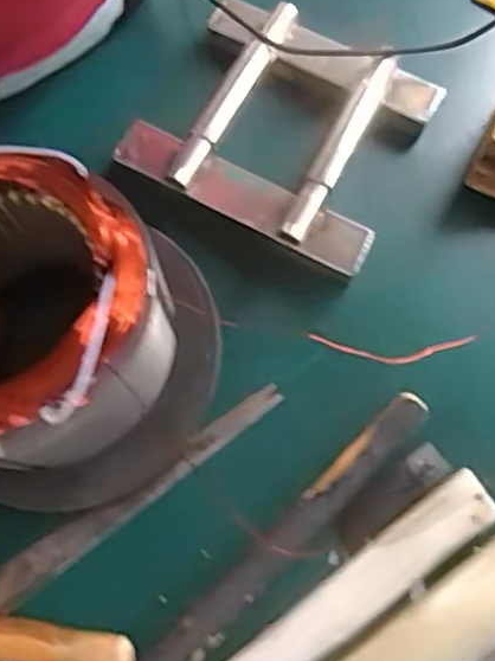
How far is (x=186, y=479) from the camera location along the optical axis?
49.4 cm

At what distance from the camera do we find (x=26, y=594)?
471 millimetres

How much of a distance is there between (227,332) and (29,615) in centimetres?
20.3

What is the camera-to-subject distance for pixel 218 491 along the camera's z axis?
0.487 m

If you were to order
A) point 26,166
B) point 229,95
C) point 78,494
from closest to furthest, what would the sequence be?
point 26,166, point 78,494, point 229,95

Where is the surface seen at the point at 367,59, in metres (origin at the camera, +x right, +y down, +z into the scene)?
(0.094, -0.212, 0.527)

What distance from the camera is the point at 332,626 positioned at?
463 millimetres

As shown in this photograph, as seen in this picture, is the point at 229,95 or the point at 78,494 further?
the point at 229,95

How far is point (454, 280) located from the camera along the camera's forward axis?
0.525 m

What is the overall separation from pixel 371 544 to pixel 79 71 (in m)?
0.429

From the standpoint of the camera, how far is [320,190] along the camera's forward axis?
492 millimetres

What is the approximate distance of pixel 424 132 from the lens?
542 millimetres

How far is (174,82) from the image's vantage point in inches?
22.86

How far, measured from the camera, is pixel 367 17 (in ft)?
2.137

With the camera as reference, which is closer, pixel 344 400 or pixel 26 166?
pixel 26 166

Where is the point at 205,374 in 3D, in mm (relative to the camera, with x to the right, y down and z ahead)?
(-28, 26, 493)

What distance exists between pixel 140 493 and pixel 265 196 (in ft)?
0.702

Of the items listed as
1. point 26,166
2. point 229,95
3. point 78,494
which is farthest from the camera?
point 229,95

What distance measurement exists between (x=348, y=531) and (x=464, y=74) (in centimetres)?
35.8

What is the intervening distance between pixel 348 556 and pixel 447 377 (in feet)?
0.429

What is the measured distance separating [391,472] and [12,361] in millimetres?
257

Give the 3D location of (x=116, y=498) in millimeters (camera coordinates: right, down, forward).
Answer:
(-81, 99, 475)
